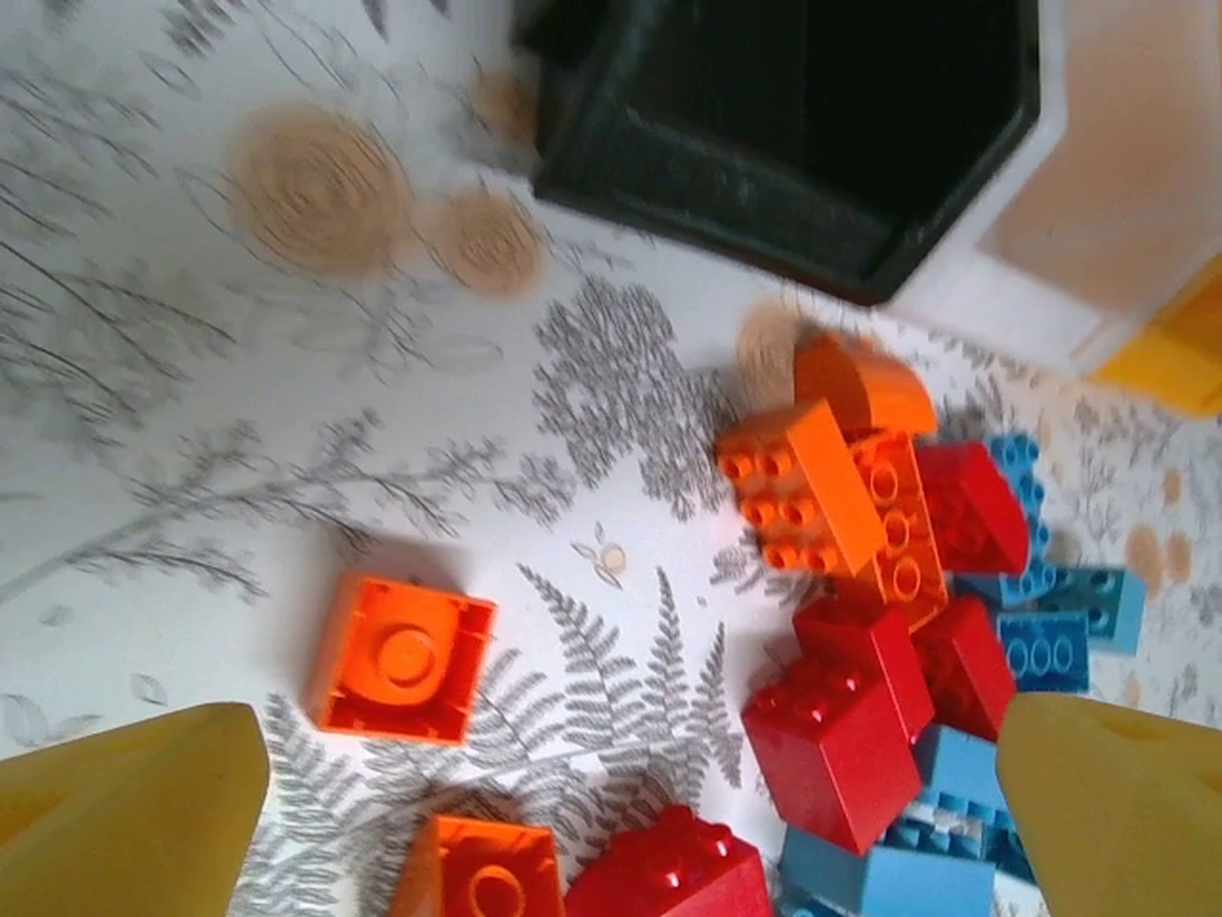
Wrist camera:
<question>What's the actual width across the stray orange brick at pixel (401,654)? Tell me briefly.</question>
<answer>Looks like 1.3 inches.</answer>
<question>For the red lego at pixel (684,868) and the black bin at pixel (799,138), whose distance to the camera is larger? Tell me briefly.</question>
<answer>Farther: the black bin</answer>
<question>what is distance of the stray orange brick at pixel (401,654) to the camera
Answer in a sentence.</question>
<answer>I'd say 6.2 inches.</answer>
